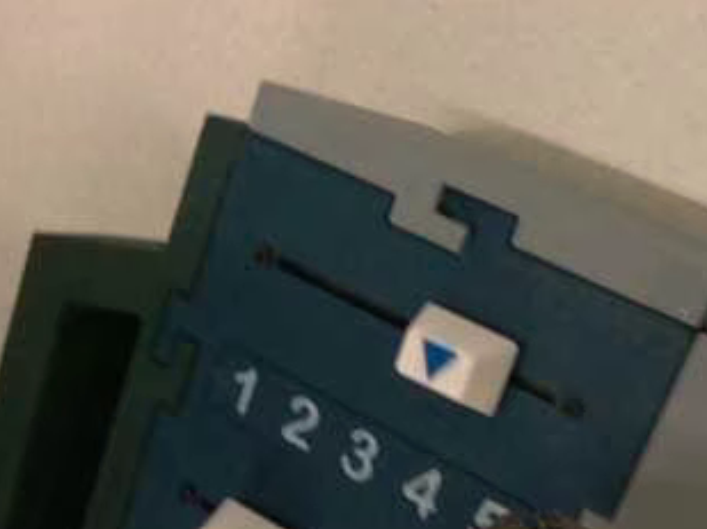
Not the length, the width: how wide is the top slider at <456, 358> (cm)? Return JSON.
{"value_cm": 2.0}
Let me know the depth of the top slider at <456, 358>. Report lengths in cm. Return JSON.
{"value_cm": 16.7}
